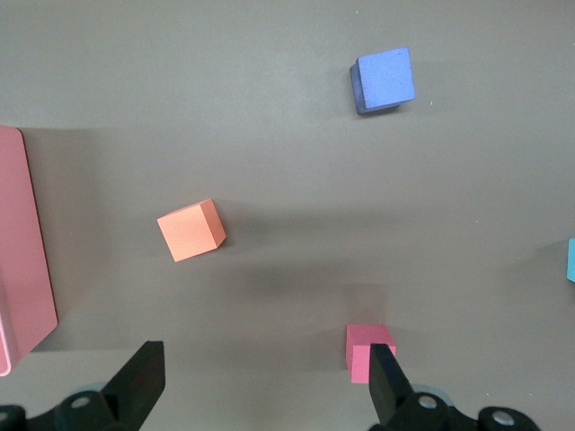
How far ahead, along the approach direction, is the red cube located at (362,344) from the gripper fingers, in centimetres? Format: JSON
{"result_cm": 29.6}

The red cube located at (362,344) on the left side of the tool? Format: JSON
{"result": false}

